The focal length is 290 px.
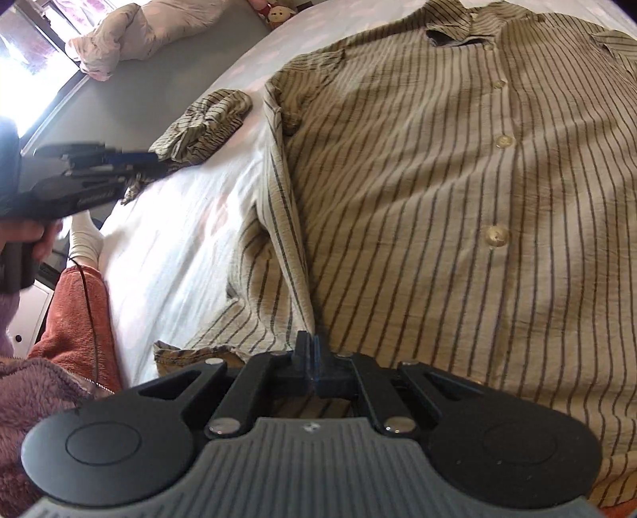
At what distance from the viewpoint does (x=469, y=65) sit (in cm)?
25.9

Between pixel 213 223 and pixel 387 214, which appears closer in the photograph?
pixel 387 214

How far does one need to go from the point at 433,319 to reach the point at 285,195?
4.99 inches

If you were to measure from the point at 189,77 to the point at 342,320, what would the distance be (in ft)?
5.848

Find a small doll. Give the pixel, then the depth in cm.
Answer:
(278, 14), 149.9 cm

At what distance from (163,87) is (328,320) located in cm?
170.1

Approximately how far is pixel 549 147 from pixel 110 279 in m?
0.643

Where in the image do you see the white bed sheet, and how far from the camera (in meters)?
(178, 248), 0.360 meters

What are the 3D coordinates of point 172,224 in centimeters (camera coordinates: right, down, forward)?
(-20.4, -6.3, 40.1)

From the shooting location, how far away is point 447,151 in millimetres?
220

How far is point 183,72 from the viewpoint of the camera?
4.348 ft

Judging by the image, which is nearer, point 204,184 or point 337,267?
point 337,267

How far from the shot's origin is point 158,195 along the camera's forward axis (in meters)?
0.492

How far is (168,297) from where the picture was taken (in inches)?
12.77

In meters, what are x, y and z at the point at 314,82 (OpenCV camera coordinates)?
(0.003, -0.286, 0.397)

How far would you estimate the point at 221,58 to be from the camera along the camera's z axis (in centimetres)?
146.3

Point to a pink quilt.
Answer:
(131,36)

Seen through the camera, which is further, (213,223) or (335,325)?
(213,223)

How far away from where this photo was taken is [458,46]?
0.949 ft

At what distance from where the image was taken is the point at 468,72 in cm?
25.4
